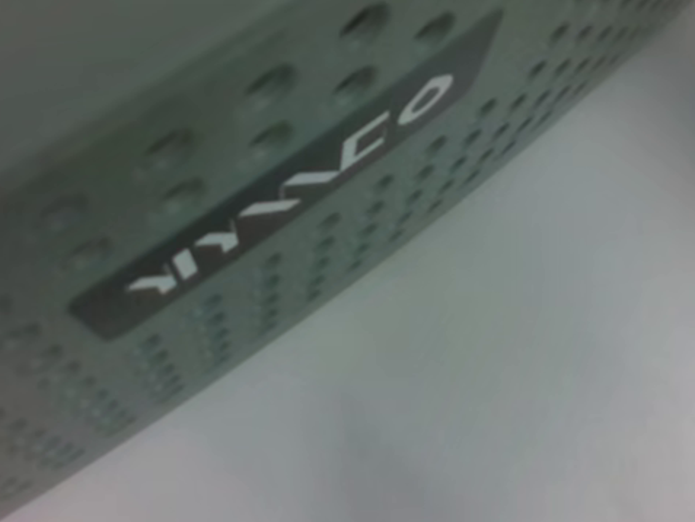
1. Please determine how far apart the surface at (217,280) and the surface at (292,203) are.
1.6 centimetres
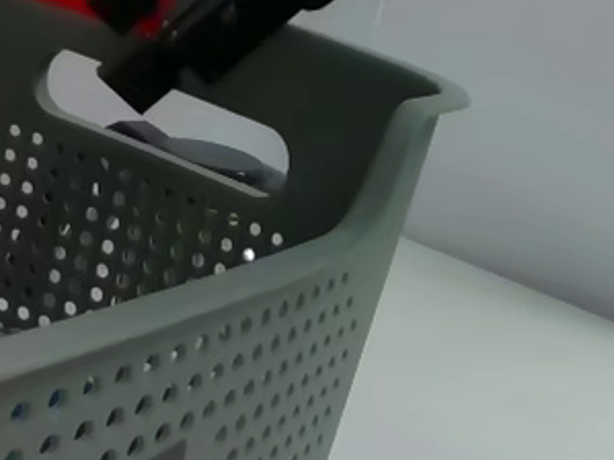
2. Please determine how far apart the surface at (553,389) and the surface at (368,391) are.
13.3 centimetres
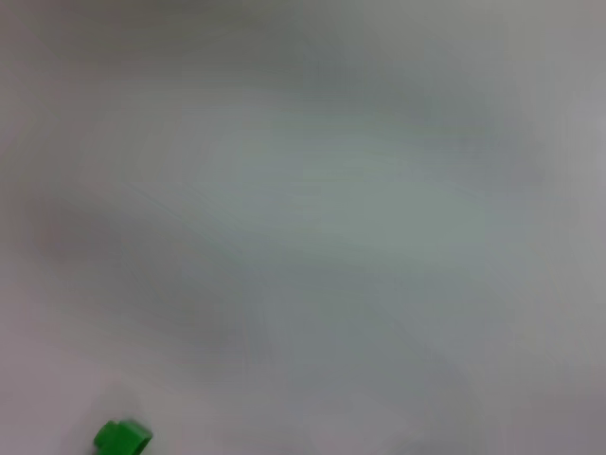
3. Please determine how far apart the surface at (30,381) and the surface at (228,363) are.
6.9 centimetres
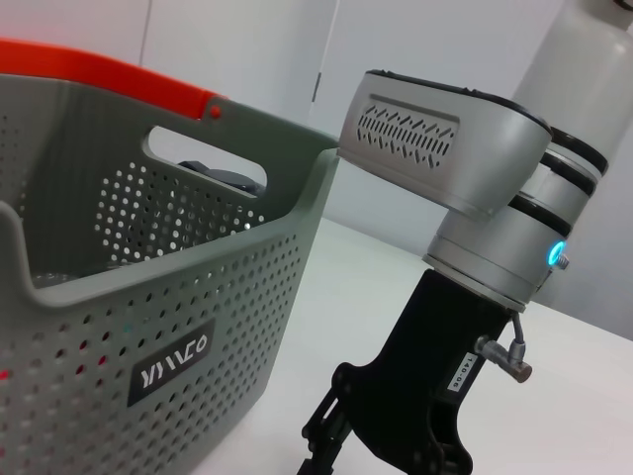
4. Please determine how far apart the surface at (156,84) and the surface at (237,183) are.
9.9 centimetres
